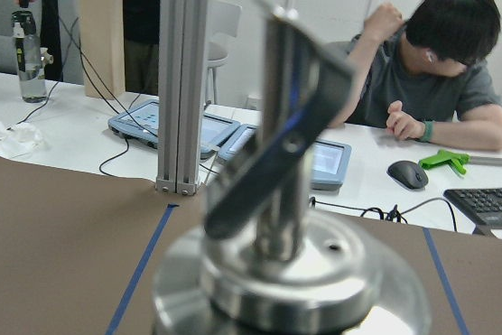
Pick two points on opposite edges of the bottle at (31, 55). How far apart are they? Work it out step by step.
Real span ~ 6.3 cm
Edge pixels: (16, 58), (40, 54)
Apparent span = sqrt((40 - 16)**2 + (58 - 54)**2) = 24 px
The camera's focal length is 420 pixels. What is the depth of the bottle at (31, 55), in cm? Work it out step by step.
Depth = focal length * real span / apparent span = 420 * 6.3 / 24 = 110.2 cm
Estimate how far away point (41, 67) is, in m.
1.193
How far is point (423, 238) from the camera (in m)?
0.641
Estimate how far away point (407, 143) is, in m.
1.201
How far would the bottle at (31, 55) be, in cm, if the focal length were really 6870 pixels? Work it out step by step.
Depth = focal length * real span / apparent span = 6870 * 6.3 / 24 = 1803.4 cm
